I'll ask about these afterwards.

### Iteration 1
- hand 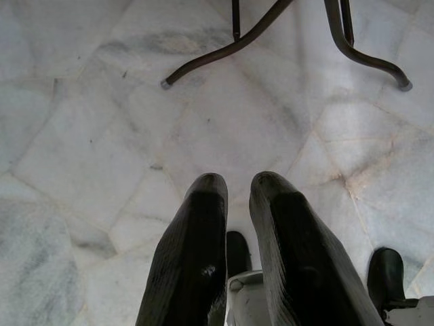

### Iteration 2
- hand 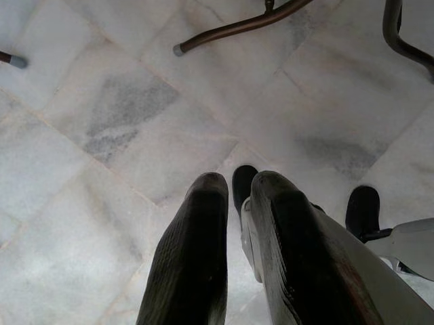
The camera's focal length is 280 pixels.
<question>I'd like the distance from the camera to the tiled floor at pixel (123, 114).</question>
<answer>66.5 cm</answer>
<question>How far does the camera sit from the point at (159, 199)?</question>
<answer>66.2 cm</answer>
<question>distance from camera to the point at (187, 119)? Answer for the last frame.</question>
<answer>66.3 cm</answer>
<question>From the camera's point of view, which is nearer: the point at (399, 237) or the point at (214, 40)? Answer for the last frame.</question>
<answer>The point at (399, 237)</answer>
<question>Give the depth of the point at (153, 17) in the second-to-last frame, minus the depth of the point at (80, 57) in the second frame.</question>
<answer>15.2 cm</answer>
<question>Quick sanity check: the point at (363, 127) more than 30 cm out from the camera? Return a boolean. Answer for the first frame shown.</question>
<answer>True</answer>
